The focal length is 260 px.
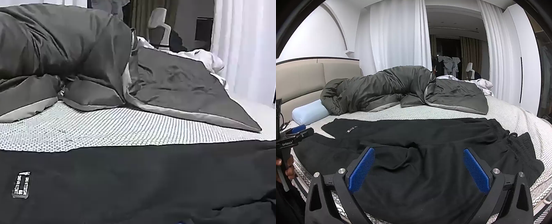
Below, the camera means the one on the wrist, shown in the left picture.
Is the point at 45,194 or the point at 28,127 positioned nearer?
the point at 45,194

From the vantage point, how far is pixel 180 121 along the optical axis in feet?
3.00

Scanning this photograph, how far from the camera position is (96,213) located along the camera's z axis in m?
0.32

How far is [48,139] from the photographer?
576 mm

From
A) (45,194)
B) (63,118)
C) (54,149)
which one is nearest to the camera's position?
(45,194)

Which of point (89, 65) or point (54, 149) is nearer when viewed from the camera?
point (54, 149)

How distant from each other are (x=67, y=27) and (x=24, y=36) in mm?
179

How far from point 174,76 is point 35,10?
74.1 cm

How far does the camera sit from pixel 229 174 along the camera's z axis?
482 millimetres

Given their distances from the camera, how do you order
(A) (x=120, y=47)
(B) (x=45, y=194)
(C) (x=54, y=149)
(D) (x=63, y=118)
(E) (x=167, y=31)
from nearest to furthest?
(B) (x=45, y=194), (C) (x=54, y=149), (D) (x=63, y=118), (A) (x=120, y=47), (E) (x=167, y=31)

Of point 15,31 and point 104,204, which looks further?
point 15,31

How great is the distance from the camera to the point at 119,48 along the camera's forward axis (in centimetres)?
101.8

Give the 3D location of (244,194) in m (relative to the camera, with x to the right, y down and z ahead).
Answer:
(0.199, 0.135, 0.420)

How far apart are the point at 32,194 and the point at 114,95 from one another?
624 mm

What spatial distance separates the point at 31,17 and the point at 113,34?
32.7 centimetres

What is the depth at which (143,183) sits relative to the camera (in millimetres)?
411

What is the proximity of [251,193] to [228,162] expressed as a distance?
0.364 feet

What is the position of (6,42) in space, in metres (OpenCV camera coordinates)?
(-0.390, -0.228, 0.704)

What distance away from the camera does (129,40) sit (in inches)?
42.18

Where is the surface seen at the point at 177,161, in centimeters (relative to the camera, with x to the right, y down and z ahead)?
(8.0, 9.5, 50.4)

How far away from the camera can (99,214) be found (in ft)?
1.04

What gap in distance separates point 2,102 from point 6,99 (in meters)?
0.02

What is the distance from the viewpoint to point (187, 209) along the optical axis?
1.171ft
